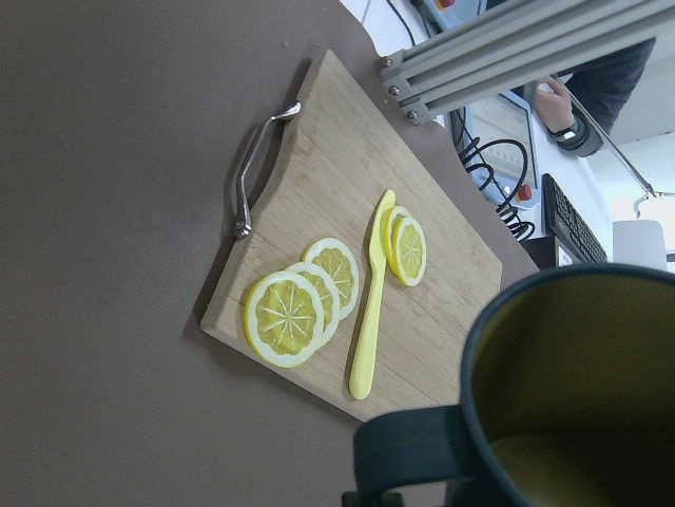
Along the viewing direction, how far away is the cup at (570, 392)?
Options: 0.16m | 0.09m | 0.27m | 0.47m
=> 0.16m
how much deeper in the frame is point (348, 174) than point (113, 356)
Options: 0.13m | 0.08m
=> 0.13m
Which is the far one, point (148, 74) or point (411, 160)?
Options: point (148, 74) | point (411, 160)
=> point (411, 160)
Point (83, 481): more than 0.44m from the lens or not?
Options: Yes | No
=> No
Please compute the straight-line distance between the cup at (570, 392) and point (348, 174).
Options: 0.15m | 0.25m
=> 0.25m
From point (166, 75), how far is point (83, 481)?
Options: 0.36m | 0.22m
=> 0.22m
Find the distance between point (411, 160) and point (99, 87).
Options: 0.45m | 0.27m
=> 0.27m
